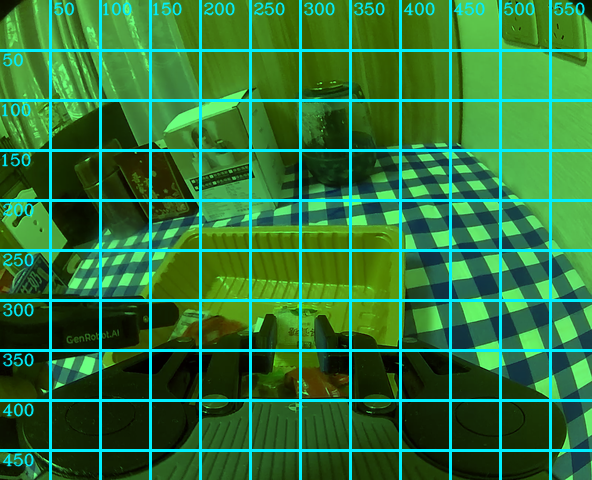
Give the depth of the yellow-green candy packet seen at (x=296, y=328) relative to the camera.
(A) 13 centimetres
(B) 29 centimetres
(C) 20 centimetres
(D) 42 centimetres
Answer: A
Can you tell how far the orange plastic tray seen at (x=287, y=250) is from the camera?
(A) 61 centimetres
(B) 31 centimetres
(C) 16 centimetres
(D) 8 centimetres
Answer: B
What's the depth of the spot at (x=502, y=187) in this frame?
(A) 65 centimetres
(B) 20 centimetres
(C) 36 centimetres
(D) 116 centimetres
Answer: C
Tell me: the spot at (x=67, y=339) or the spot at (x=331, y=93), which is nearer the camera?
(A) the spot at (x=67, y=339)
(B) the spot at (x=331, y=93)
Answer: A
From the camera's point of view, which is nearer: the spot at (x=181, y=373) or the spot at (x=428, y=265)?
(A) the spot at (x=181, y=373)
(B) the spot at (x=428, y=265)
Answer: A
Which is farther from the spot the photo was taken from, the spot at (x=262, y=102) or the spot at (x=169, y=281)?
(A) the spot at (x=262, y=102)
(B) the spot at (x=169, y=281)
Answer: A
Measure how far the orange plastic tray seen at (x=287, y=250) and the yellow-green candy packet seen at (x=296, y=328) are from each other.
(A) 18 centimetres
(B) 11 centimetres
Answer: A
